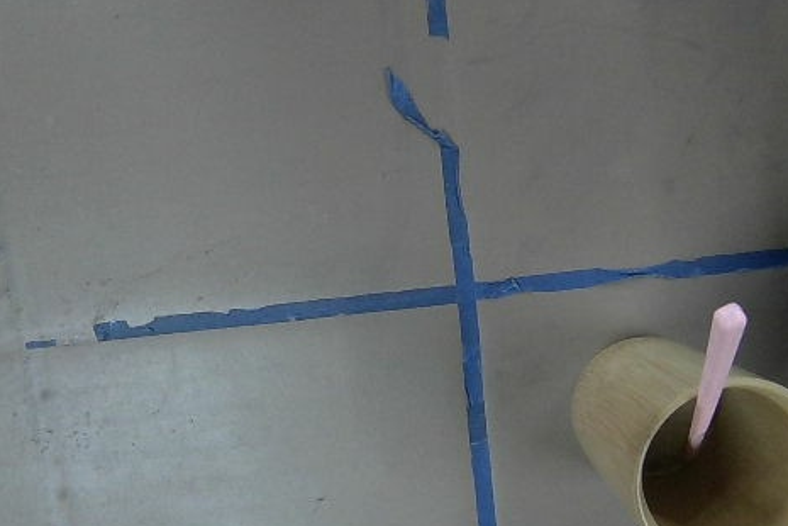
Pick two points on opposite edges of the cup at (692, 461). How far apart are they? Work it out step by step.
Real size ≈ 7.4 cm
Edge pixels: (631, 509), (785, 389)
Size in pixels = sqrt((785 - 631)^2 + (509 - 389)^2) = 195 px
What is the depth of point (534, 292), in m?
0.423
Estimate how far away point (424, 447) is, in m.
0.439
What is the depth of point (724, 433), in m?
0.399
